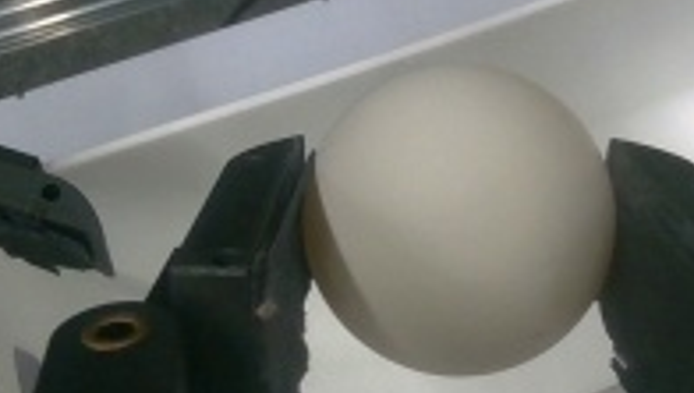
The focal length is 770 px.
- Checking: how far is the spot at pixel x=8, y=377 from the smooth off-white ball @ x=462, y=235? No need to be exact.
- Somewhere around 13 centimetres.
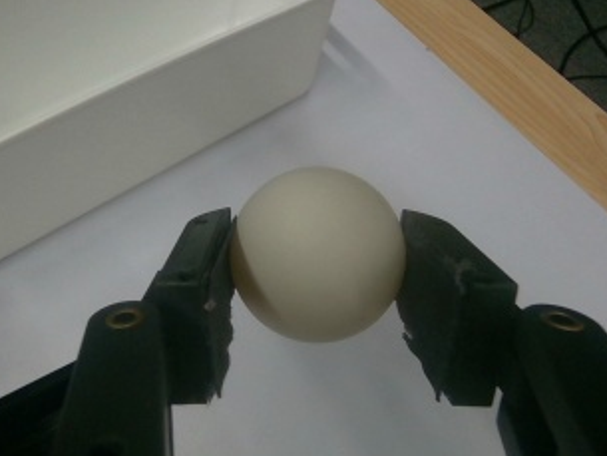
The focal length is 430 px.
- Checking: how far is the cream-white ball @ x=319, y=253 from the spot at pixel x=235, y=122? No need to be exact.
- Somewhere around 21 centimetres.
